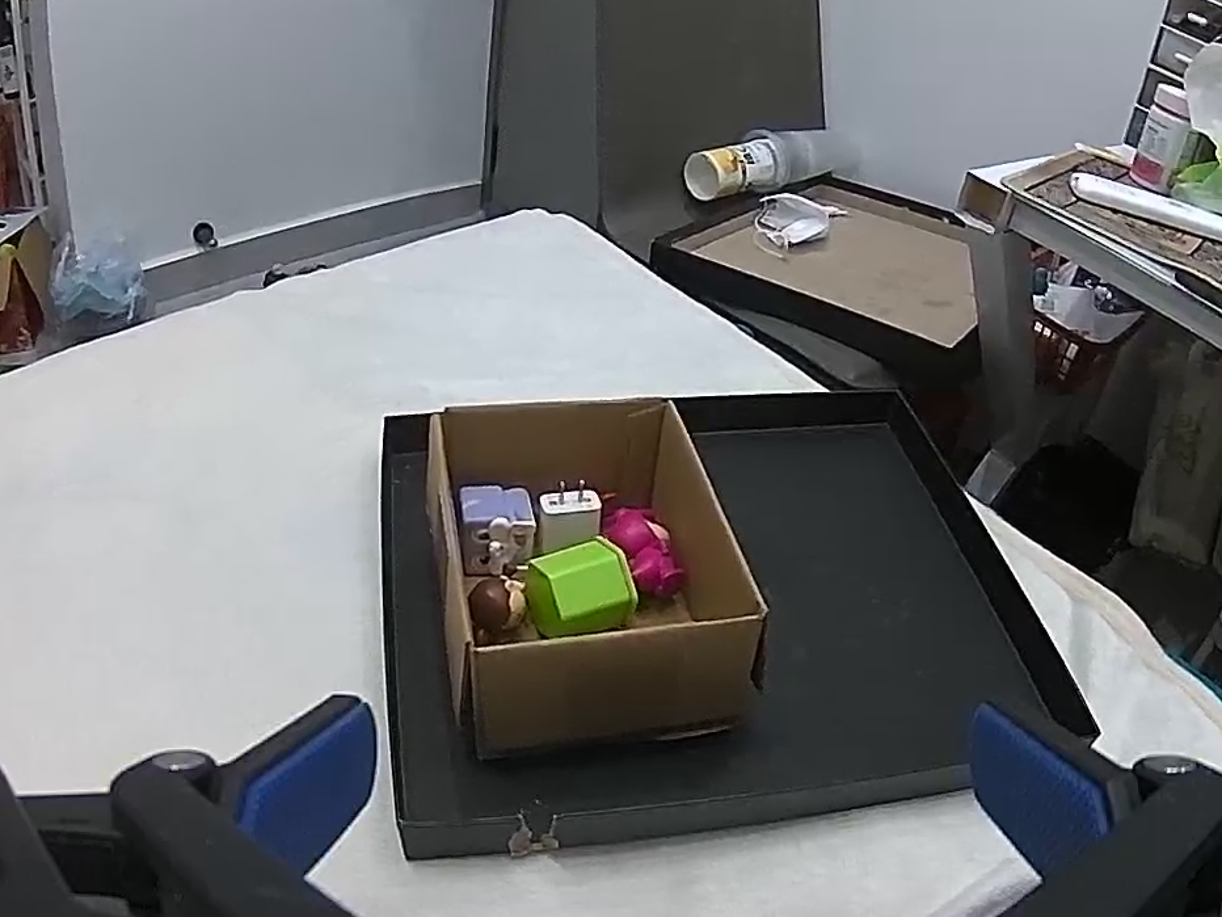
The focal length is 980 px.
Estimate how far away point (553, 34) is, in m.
1.768
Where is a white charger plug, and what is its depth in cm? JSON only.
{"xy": [572, 505], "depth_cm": 60.9}
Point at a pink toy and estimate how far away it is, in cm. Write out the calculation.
Position in the image: (645, 546)
Endpoints: (620, 504), (672, 600)
Span in the image = sqrt((672 - 620)^2 + (600 - 504)^2) = 109 px
Physical span ≈ 7.1 cm
Depth = focal length * physical span / span in the image = 980 * 7.1 / 109 = 63.8 cm
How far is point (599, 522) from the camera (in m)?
0.620
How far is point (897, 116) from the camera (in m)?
1.275
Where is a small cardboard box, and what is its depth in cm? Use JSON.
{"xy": [615, 681], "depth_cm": 49.5}
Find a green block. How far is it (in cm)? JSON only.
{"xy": [578, 587], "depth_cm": 55.9}
